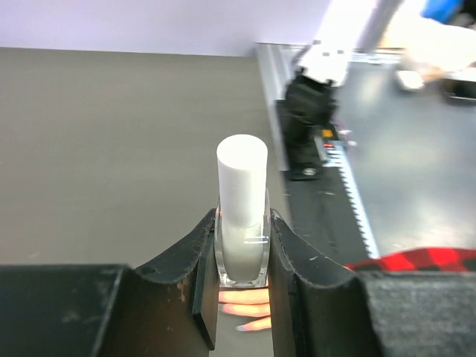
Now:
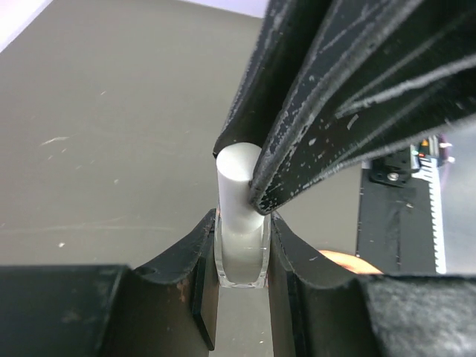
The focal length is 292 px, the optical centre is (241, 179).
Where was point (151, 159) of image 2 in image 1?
[70, 219]
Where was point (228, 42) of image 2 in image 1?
[126, 81]
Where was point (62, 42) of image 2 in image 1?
out of view
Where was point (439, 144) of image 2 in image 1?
[340, 132]
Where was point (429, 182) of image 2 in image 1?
[340, 167]
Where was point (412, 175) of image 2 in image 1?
[323, 165]
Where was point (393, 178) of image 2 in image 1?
[309, 172]
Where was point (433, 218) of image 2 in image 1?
[351, 198]
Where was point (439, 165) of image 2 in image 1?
[345, 150]
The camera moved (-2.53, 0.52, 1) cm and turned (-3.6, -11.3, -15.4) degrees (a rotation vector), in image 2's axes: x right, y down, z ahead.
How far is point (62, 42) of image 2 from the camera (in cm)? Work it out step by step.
Match in image 1: out of view, so can't triangulate
Depth by eye ≈ 57.6 cm
